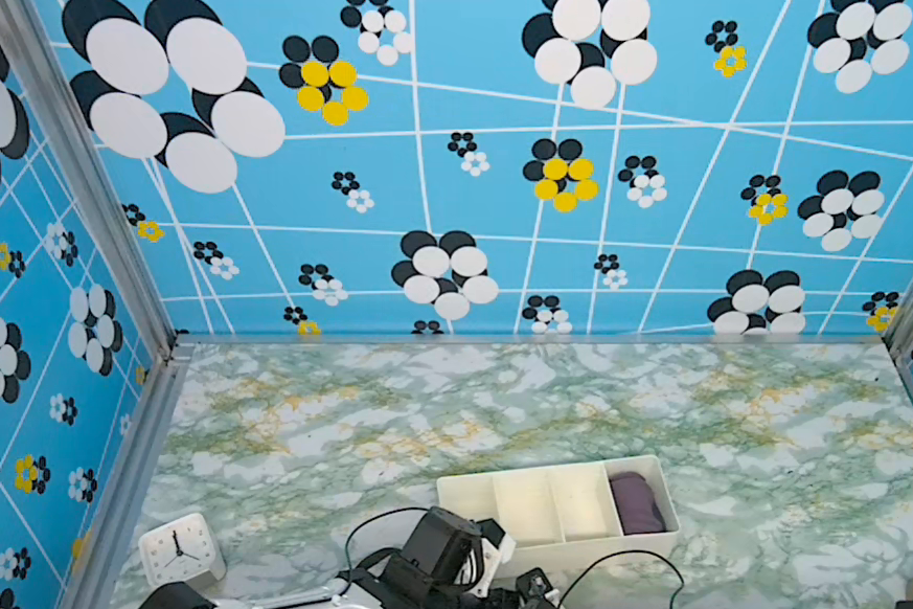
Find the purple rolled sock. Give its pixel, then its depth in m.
(636, 503), 0.970 m
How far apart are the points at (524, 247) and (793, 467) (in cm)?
49.6
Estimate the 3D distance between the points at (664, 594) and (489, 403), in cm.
37.5
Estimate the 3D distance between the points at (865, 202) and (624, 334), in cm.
39.2
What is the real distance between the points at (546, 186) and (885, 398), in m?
0.595
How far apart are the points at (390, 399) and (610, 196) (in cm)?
43.0
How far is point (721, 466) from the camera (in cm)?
107.4
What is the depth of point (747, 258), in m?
1.151
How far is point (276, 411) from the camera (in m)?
1.137
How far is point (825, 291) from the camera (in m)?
1.192
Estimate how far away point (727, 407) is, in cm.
113.7
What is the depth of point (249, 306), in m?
1.228
